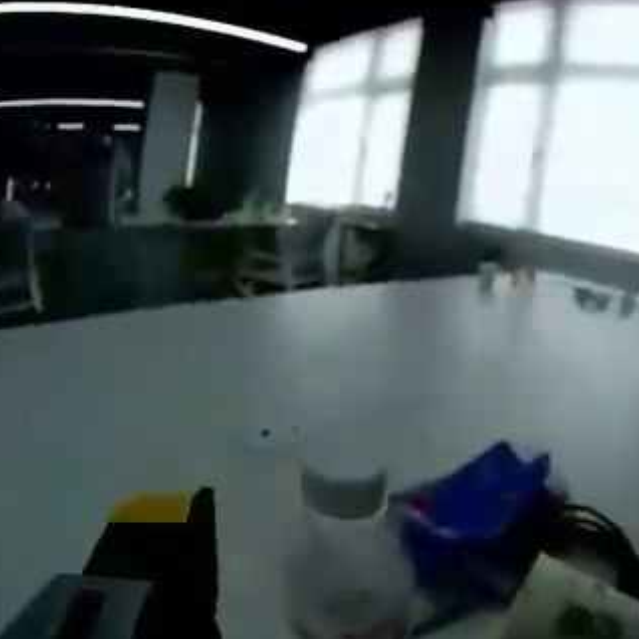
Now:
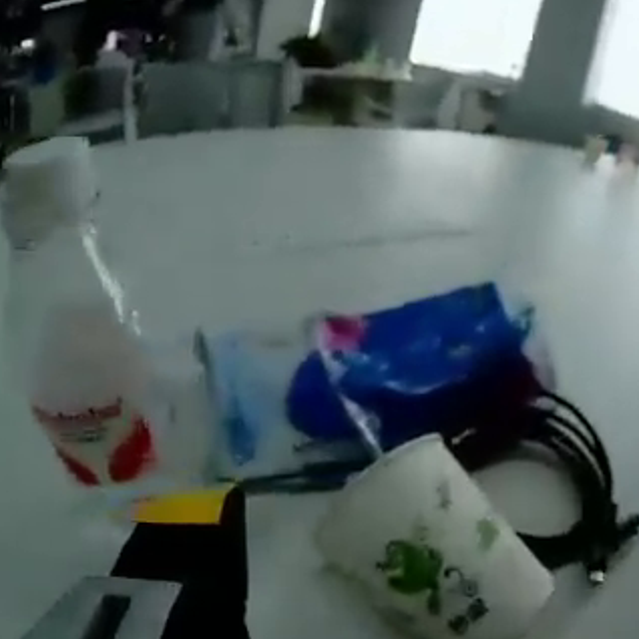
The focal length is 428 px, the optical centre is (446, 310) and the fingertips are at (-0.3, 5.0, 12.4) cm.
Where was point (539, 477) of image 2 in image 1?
[585, 559]
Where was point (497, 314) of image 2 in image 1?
[518, 463]
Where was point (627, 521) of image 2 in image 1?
out of view
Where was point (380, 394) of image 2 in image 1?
[469, 543]
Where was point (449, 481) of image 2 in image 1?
[568, 574]
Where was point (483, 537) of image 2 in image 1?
[600, 592]
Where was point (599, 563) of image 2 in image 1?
out of view
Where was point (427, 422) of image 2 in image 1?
[510, 552]
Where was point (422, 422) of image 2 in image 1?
[507, 553]
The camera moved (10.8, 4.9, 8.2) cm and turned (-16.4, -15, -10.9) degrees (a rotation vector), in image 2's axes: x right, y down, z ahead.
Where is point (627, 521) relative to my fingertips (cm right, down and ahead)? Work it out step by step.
Same point in image 1: out of view, so can't triangulate
Depth by eye ~ 20.5 cm
Right of the camera ~ 10.2 cm
Down from the camera ~ 11.9 cm
From the fingertips = (right, down, depth) - fingertips = (10.2, 11.9, 20.5) - (-0.3, 5.0, 12.4) = (10.5, 6.9, 8.1) cm
Between the fingers? no
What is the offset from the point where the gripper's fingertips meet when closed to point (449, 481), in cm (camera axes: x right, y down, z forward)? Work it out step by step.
Same point in image 1: (568, 574)
Lens distortion: large, but it has little effect on this depth
With the camera's turn undone = (568, 574) rotated by (16.4, 15, 10.9) degrees = (634, 470)
Disparity in x = 634 - 449 = 185 px
Pixels from centre = 634 - 446 = 188 px
Depth = (focal length * move right - pixels from centre * move ahead) / disparity = (428 * 10.8 - 188 * 8.2) / 185 = (4622.4 - 1541.6) / 185 = 3080.8 / 185 = 16.7 cm
Right of the camera ~ 0.1 cm
Down from the camera ~ 7.0 cm
From the fingertips = (right, down, depth) - fingertips = (0.1, 7.0, 16.7) - (-0.3, 5.0, 12.4) = (0.4, 2.0, 4.3) cm
Between the fingers? no
